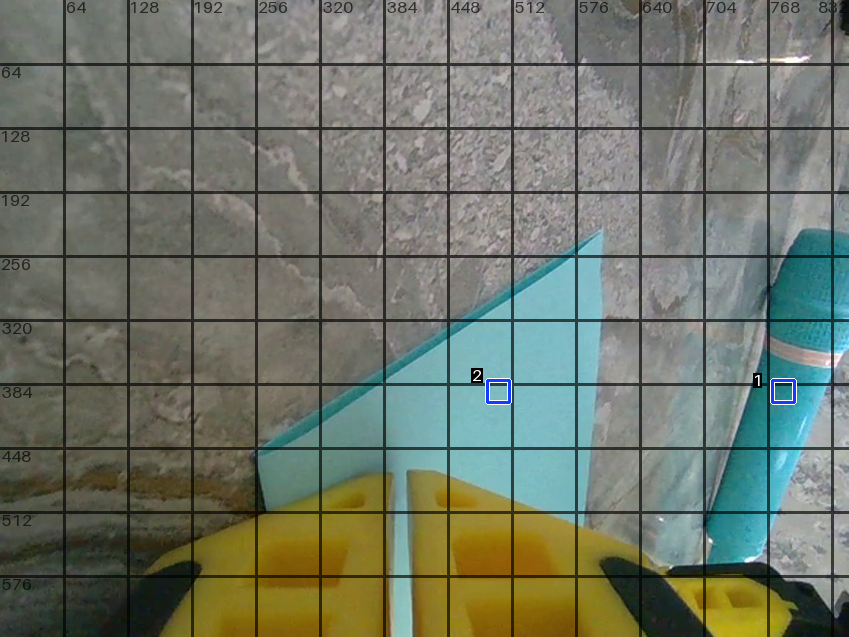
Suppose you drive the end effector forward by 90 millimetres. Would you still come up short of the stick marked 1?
yes
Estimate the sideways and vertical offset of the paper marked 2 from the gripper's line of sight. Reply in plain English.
You point straight at the paper marked 2 after moving 21 millimetres right and 3 millimetres up.
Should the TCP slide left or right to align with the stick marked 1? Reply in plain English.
Compared with the jaws, the stick marked 1 is off to the right.
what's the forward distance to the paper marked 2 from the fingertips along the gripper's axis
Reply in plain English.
In the gripper's forward direction, the gap from the tips to the paper marked 2 measures 27 millimetres.
